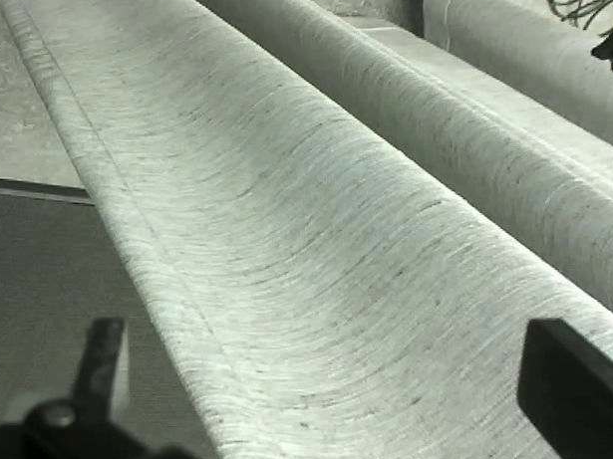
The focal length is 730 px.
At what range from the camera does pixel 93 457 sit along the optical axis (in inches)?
3.97

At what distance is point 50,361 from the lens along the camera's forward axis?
1.694 metres

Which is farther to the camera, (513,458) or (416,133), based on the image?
(416,133)

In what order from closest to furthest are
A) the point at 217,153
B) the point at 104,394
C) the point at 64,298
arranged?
the point at 104,394 < the point at 217,153 < the point at 64,298

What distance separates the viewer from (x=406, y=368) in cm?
39.5

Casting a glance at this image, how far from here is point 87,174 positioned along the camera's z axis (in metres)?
0.528

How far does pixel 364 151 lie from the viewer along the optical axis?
525 millimetres

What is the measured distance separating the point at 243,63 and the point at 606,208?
0.328m

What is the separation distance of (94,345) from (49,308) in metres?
1.585

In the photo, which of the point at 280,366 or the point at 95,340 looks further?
the point at 280,366

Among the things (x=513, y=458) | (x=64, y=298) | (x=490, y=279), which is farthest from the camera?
(x=64, y=298)

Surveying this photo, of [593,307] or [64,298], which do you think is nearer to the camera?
[593,307]

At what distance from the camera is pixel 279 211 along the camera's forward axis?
0.517 metres

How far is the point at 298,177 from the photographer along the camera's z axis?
1.751ft

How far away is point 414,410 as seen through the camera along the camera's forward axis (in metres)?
0.375

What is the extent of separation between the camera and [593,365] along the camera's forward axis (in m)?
0.144

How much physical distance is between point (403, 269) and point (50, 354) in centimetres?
144.1

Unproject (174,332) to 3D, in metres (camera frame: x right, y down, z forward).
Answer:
(-0.070, 0.055, 0.381)

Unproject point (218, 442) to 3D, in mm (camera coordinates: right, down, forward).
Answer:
(-40, 98, 332)

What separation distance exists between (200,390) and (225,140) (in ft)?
0.968

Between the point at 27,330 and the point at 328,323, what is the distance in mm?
1371

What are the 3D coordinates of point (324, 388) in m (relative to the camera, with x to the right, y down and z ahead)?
(0.009, 0.083, 0.385)

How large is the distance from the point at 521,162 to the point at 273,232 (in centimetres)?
21.5
